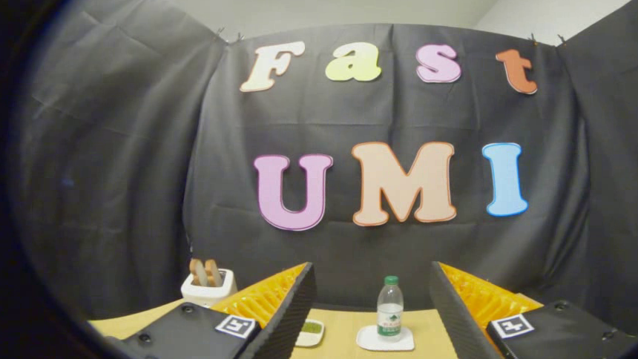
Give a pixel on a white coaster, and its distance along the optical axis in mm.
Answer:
[385,340], 443 mm

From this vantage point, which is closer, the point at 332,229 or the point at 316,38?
the point at 332,229

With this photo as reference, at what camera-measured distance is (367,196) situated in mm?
766

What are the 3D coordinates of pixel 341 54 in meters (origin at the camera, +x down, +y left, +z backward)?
(-0.617, -0.066, -0.923)

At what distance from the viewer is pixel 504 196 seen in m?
0.641

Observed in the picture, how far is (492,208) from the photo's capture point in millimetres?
646

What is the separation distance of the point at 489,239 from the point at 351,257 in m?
0.465

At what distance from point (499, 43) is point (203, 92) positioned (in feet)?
4.917

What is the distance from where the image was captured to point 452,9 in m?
1.244

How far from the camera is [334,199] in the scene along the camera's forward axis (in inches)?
31.35

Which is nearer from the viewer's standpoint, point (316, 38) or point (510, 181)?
point (510, 181)

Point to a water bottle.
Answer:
[389,308]

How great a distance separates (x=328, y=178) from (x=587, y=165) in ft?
3.435

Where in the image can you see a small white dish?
(307, 337)

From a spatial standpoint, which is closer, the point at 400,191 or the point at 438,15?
the point at 400,191

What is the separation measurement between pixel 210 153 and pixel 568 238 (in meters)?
1.501

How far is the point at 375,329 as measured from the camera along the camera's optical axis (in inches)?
21.10

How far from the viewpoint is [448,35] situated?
32.11 inches

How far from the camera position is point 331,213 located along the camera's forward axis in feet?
2.593

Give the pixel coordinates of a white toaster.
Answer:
[205,293]

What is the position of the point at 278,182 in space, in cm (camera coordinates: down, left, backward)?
(1.4, 14.5, -85.8)
